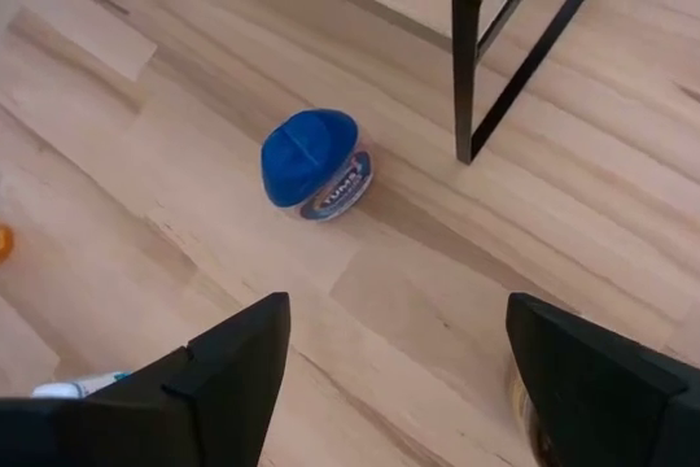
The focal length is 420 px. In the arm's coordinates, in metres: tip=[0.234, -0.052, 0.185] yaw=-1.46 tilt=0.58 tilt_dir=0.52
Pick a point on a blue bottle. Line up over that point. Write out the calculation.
Blue bottle: pixel (316, 161)
Going straight down, the gripper lands at: (450, 307)
Error right in the picture ≈ -0.067 m
Error up in the picture ≈ 0.083 m
Picture right, in the arm's axes = (cos(yaw), sin(yaw)) = (cos(-1.46), sin(-1.46)) = (0.111, -0.994)
Picture up, in the arm's axes = (-sin(yaw), cos(yaw)) = (0.994, 0.111)
Move = error right · picture right + error up · picture up = -0.067 · (0.111, -0.994) + 0.083 · (0.994, 0.111) = (0.075, 0.076) m
New position = tip + move = (0.234, -0.052) + (0.075, 0.076) = (0.309, 0.024) m
Distance to move = √(0.075² + 0.076²) = 0.107 m
Lined up to begin with (within 0.02 m)? 0.107 ≥ 0.02, so no
